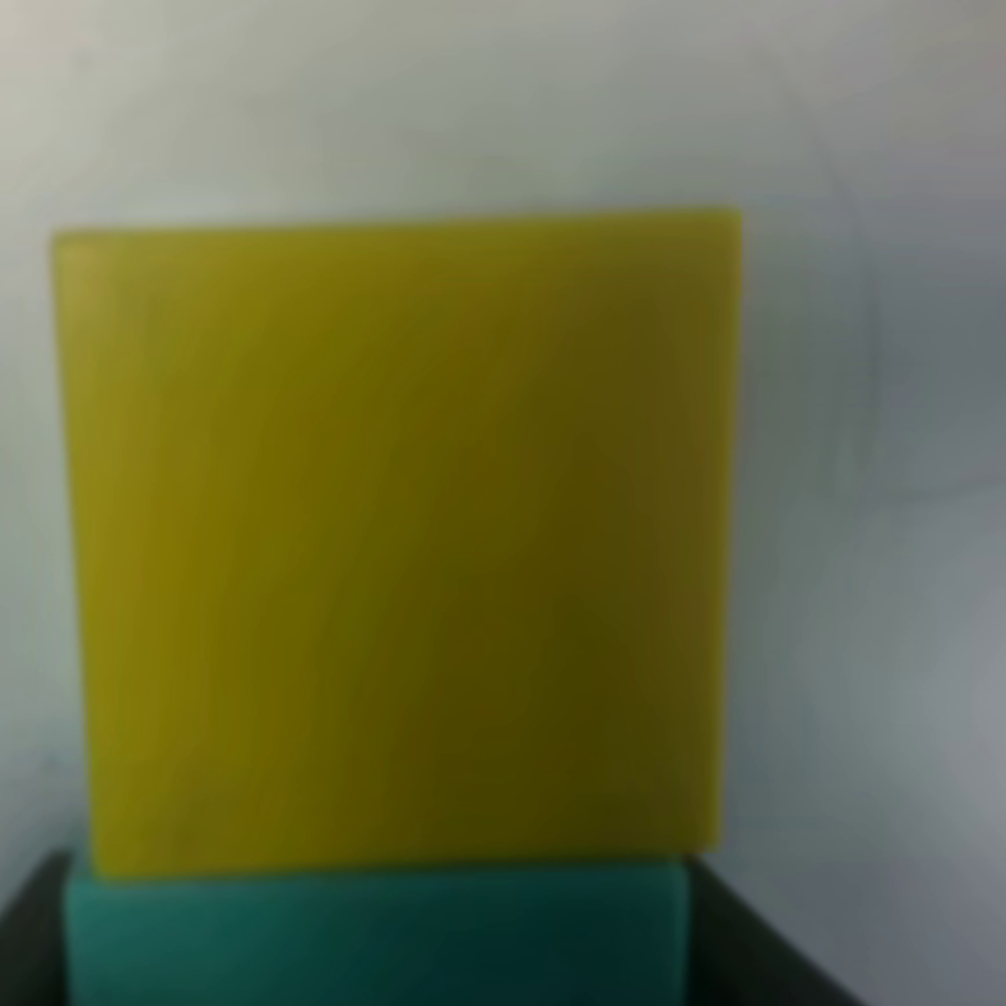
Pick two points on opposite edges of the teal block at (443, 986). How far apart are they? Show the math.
Physical size: about 4.5 cm
Endpoints: (68, 986), (684, 986)
Size in the image = 684 - 68 = 616 px
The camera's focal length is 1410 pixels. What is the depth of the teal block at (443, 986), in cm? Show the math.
Distance = focal length * physical size / size in the image = 1410 * 4.5 / 616 = 10.3 cm
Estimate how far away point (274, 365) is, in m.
0.093
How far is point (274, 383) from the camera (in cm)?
9.4
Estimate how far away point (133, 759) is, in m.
0.098
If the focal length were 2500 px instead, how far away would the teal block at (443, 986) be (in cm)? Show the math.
Distance = focal length * physical size / size in the image = 2500 * 4.5 / 616 = 18.3 cm
